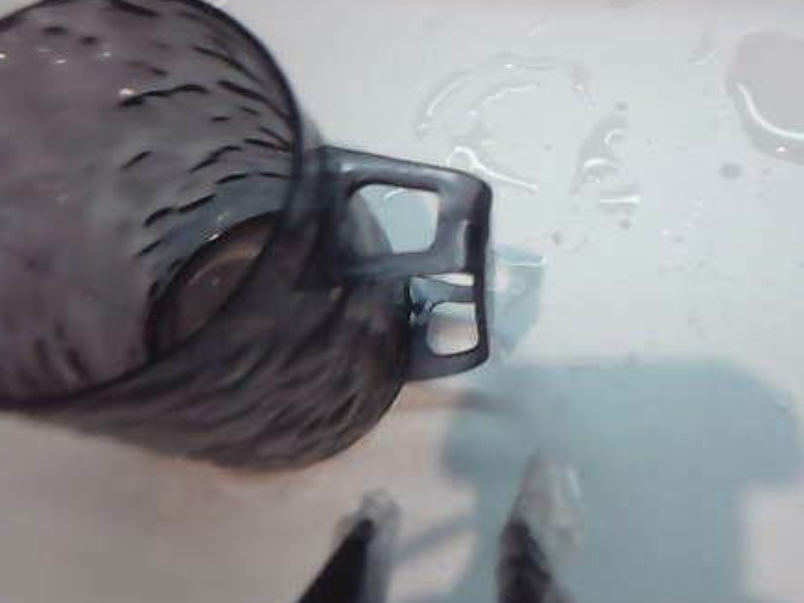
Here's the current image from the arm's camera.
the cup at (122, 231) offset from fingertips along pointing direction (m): 0.097
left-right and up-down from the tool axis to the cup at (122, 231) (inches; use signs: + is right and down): (-3.3, 0.9)
